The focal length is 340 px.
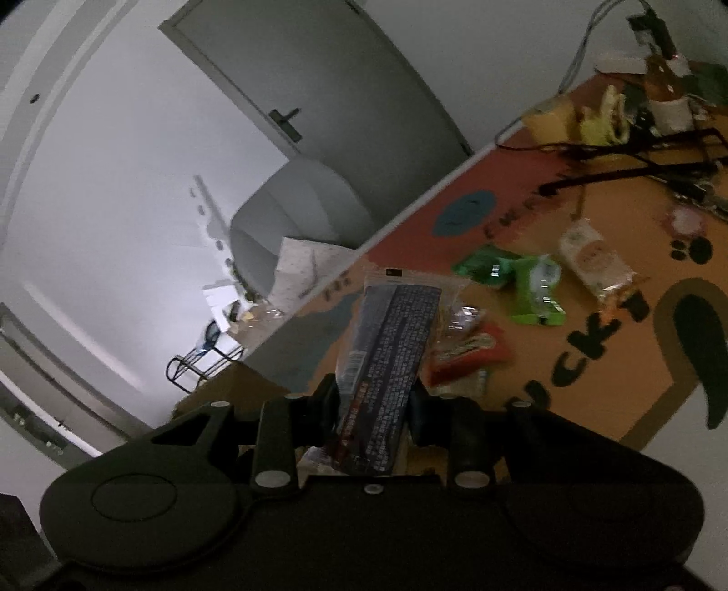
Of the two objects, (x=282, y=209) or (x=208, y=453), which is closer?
(x=208, y=453)

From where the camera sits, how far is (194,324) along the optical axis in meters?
2.053

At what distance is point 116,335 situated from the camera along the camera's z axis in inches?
77.56

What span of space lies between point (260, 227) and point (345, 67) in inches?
43.75

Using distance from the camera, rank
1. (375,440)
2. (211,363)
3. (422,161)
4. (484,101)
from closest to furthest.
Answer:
(375,440), (484,101), (422,161), (211,363)

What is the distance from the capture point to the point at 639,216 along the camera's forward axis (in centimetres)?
22.2

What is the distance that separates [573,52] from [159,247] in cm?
218.0

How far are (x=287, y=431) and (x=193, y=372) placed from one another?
257.8 centimetres

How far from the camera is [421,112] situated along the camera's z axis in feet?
5.548

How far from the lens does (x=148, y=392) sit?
2263 mm

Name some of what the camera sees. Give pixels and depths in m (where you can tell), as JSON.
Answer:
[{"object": "orange mat", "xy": [591, 364], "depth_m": 0.188}, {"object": "white packet", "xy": [591, 258], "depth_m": 0.211}, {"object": "bottle", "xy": [664, 87]}, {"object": "black rack", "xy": [199, 364]}, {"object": "red packet", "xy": [473, 355], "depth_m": 0.242}, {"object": "long dark-blue snack bag", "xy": [391, 346], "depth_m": 0.135}]

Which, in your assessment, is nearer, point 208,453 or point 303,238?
point 208,453

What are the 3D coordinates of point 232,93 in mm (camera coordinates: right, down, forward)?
(-751, -1096, 1448)

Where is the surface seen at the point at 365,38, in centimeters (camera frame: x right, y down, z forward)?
(-4.8, -140.4, 142.5)

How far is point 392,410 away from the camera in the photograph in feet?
0.383

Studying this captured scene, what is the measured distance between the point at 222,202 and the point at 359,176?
2.592ft

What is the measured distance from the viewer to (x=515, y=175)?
15.44 inches

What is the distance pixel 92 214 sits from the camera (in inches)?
60.92
